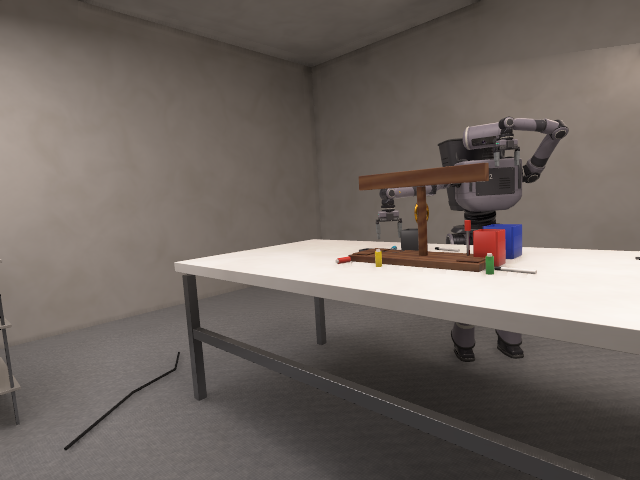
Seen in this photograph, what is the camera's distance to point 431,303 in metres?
1.029

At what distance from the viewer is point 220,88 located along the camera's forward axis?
447.0 cm

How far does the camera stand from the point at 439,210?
4.426m

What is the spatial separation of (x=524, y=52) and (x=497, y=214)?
154.2cm

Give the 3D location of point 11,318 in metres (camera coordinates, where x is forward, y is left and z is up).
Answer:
(3.147, 2.499, -0.636)

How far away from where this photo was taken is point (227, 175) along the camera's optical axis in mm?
4569

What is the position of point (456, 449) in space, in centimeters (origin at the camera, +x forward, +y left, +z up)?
(156.2, -54.9, -84.2)

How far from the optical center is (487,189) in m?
2.197

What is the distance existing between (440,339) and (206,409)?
1.624 metres

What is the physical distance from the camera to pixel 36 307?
326.6cm

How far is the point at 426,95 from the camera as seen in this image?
4.372 meters

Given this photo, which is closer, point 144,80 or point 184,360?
point 184,360

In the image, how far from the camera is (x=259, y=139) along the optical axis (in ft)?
16.044

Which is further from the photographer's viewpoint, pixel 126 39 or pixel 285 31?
pixel 285 31

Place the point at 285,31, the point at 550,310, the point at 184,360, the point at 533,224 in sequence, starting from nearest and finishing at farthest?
the point at 550,310 < the point at 184,360 < the point at 533,224 < the point at 285,31

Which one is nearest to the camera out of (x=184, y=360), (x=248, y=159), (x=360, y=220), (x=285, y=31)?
(x=184, y=360)

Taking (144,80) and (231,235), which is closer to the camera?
(144,80)

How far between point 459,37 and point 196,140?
118.04 inches

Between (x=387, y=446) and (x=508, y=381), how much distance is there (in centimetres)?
88.0

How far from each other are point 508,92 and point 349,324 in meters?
2.731

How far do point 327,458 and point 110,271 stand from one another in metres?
2.979

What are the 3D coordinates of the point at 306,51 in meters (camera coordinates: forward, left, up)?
(4.914, 0.171, 2.385)

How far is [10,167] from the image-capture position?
3116 millimetres
